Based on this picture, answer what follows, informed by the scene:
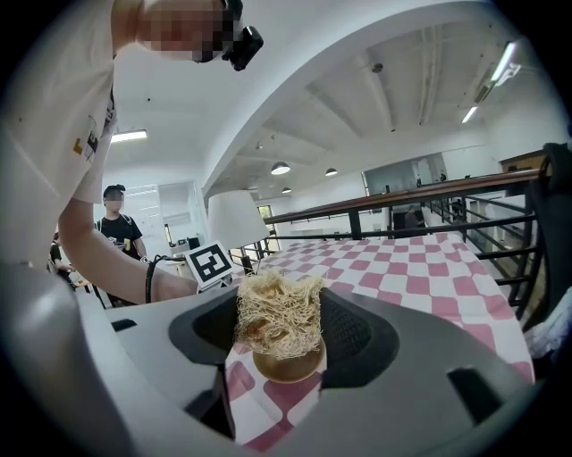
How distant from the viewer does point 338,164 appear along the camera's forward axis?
18.164ft

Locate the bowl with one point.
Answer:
(287, 365)

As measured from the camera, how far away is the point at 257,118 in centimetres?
129.1

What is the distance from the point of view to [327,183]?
608.4 centimetres

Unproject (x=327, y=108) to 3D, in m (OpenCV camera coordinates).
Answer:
(1.199, -3.106, 2.881)

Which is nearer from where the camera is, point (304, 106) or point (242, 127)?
point (242, 127)

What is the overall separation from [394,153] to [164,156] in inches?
289.33

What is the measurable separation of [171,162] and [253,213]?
3.68m

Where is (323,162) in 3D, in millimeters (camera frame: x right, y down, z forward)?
(1907, -2832, 5834)

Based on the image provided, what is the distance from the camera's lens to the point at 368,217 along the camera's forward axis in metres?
5.20

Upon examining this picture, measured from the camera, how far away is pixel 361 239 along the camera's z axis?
0.80 m

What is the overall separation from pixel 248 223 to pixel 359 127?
5560 mm

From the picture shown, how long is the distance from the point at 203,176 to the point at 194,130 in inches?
46.04

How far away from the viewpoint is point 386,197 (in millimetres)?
654

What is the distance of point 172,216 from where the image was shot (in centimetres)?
414.9

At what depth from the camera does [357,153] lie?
4856 millimetres

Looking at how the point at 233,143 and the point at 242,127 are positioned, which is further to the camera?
the point at 233,143

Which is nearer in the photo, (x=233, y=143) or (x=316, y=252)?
(x=316, y=252)
